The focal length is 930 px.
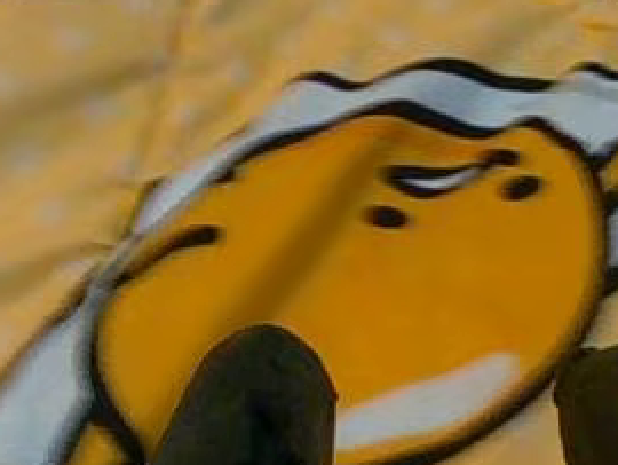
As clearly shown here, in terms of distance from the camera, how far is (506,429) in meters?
0.203

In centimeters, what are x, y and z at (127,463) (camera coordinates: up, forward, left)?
(-5.1, 20.6, 4.0)

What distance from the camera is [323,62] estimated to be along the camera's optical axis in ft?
0.946

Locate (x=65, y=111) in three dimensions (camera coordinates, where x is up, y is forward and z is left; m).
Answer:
(0.035, 0.277, 0.070)

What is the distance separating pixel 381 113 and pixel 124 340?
0.321 ft

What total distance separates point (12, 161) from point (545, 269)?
0.149 metres

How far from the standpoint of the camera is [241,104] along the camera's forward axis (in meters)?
0.278

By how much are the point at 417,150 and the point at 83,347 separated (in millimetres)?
107

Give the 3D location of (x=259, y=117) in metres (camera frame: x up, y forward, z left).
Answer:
(0.032, 0.271, 0.014)

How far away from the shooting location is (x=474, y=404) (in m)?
0.207

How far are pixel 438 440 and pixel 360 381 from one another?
24 mm

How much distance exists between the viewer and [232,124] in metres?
0.272

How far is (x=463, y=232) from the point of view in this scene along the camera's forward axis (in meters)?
0.244

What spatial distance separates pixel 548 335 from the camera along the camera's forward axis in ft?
0.713

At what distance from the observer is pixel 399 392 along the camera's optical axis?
0.695 ft

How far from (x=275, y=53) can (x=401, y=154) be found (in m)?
0.058

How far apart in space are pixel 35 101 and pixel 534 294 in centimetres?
15.4

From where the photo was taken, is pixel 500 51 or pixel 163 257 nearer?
pixel 163 257

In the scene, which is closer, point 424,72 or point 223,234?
point 223,234

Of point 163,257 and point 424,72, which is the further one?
point 424,72

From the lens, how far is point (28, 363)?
0.737 ft
